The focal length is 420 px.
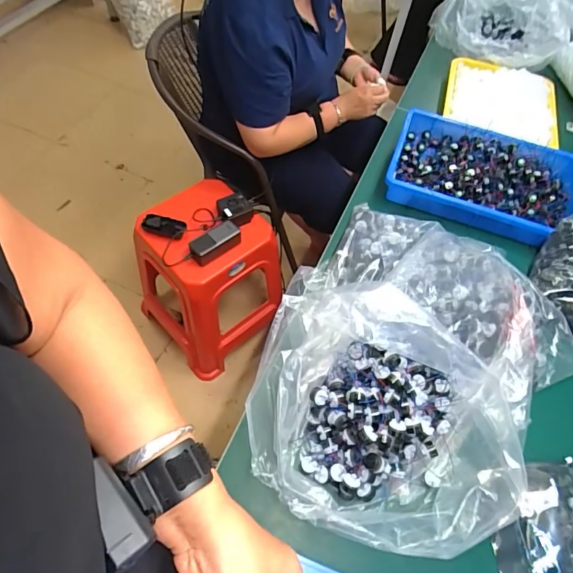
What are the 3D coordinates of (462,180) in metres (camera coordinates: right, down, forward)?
(0.339, -0.204, 0.802)

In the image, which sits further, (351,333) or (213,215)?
(213,215)

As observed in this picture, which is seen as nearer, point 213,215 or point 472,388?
point 472,388

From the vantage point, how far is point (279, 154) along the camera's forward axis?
3.663 feet

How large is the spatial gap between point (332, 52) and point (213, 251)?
0.628 m

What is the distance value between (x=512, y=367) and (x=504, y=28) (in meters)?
1.189

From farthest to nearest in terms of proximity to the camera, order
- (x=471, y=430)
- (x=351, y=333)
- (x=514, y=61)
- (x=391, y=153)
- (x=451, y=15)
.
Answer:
(x=451, y=15) → (x=514, y=61) → (x=391, y=153) → (x=471, y=430) → (x=351, y=333)

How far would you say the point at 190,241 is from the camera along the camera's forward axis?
41.81 inches

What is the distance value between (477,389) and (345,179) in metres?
0.819

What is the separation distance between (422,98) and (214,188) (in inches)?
24.86

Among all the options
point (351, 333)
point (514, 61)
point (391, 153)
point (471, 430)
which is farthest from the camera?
point (514, 61)

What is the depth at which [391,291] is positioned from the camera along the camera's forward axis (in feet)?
1.689

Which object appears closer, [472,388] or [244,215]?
[472,388]

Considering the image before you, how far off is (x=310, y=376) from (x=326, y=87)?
870 mm

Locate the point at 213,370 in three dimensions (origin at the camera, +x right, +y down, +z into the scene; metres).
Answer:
(-0.244, 0.280, 1.376)

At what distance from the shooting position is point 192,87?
130.1 centimetres

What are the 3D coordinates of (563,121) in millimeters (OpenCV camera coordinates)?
(715, -425, 1079)

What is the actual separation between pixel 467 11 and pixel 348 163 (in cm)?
61.4

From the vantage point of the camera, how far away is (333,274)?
70.1 cm

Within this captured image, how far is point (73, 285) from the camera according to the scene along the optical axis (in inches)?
11.96

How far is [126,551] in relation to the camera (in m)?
0.254

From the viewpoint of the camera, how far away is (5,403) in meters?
0.194

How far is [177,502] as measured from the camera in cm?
28.4
